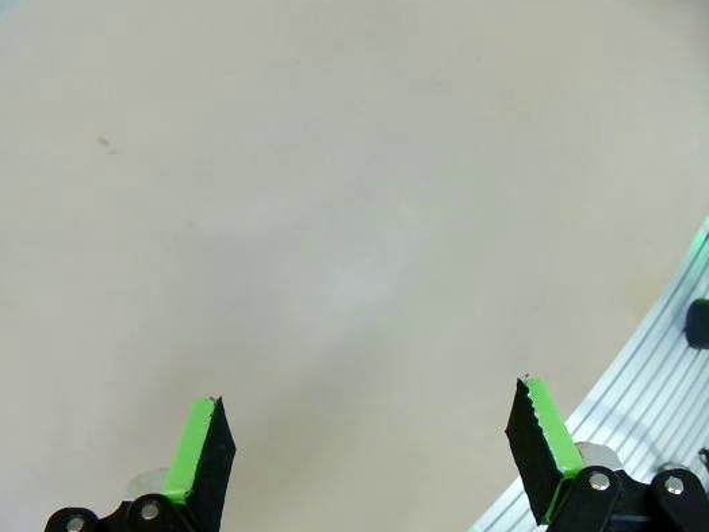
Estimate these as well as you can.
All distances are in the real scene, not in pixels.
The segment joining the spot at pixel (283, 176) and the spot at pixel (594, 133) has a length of 30.3 cm.
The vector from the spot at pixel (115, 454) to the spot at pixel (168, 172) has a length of 21.3 cm.
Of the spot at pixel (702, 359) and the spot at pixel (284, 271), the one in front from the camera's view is the spot at pixel (284, 271).
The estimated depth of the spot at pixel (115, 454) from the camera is 31.7 cm.
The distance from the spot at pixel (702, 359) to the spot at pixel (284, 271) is 70.6 cm.
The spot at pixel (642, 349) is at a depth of 61.0 cm.
